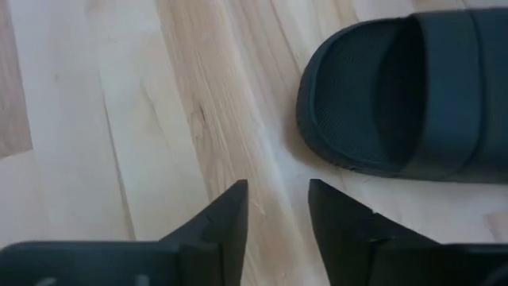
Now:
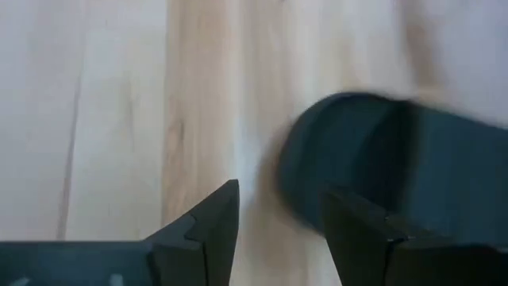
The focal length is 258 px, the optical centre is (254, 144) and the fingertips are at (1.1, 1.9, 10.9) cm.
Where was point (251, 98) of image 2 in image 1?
[256, 64]
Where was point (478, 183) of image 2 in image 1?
out of view
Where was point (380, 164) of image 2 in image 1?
[401, 88]
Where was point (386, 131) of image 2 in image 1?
[398, 54]
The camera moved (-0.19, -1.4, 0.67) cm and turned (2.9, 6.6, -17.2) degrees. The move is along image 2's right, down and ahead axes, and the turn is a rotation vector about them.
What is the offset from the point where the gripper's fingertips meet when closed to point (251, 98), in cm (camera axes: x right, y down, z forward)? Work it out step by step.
Same point in image 1: (256, 64)
Lens distortion: small
Without the rotation = (256, 64) rotated by (-2.9, -6.6, 17.2) degrees = (248, 78)
Parallax in y = 78 − 98 = -20 px
Pixels from centre = 78 − 144 = -66 px
Depth = (focal length × move down − pixels from centre × move ahead) / parallax = (258 × (-1.4) − (-66) × 0.67) / (-20) = (-361.2 − (-44.22)) / (-20) = -316.98 / (-20) = 15.8 cm
Right of the camera = (x − centre x) × depth / focal length = (251 − 254) × 15.8 / 258 = -0.2 cm
Down from the camera = (y − centre y) × depth / focal length = (98 − 144) × 15.8 / 258 = -2.8 cm
Offset = (right, down, depth) − fingertips = (-0.2, -2.8, 15.8) − (1.1, 1.9, 10.9) = (-1.3, -4.7, 4.9) cm
Would the fingertips close on that exact spot? no
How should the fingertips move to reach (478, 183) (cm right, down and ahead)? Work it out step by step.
Same point in image 1: out of view, so can't triangulate
Depth by eye ≈ 16.4 cm
Right of the camera ≈ 14.4 cm
Down from the camera ≈ 2.5 cm
Offset = (right, down, depth) − fingertips = (14.4, 2.5, 16.4) − (1.1, 1.9, 10.9) = (13.3, 0.6, 5.5) cm
Would the fingertips close on that exact spot? no
